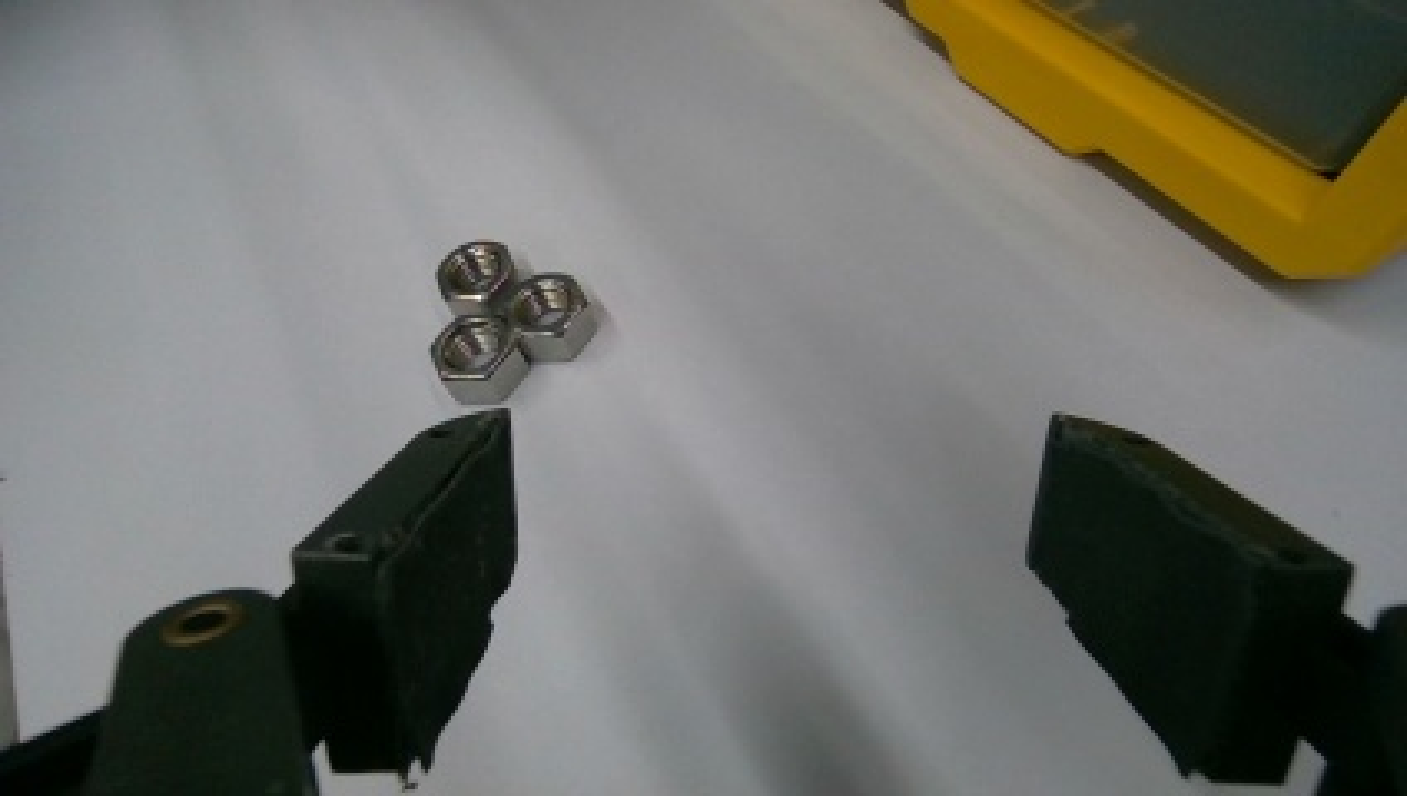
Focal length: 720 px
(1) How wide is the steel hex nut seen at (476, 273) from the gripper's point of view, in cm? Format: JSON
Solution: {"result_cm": 2.0}
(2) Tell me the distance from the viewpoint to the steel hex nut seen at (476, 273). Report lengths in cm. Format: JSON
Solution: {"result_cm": 20.4}
